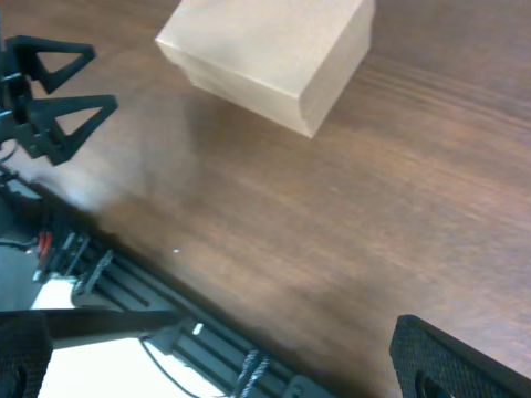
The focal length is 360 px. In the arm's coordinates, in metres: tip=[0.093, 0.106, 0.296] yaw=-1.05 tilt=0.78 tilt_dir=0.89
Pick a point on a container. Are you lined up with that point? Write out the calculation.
Container: pixel (264, 50)
Spot straight below the gripper: (321, 310)
Offset right in the image ~ -0.031 m
Offset up in the image ~ 0.252 m
Image right, in the arm's axes = (cos(yaw), sin(yaw)) = (cos(-1.05), sin(-1.05)) = (0.498, -0.867)
Image up, in the arm's axes = (-sin(yaw), cos(yaw)) = (0.867, 0.498)
Move = offset right * image right + offset up * image up = -0.031 * (0.498, -0.867) + 0.252 * (0.867, 0.498) = (0.203, 0.152) m
New position = tip + move = (0.093, 0.106) + (0.203, 0.152) = (0.296, 0.258) m
Distance to move = sqrt(0.203**2 + 0.152**2) = 0.254 m
Lined up (within 0.02 m)? 0.254 >= 0.02, so no
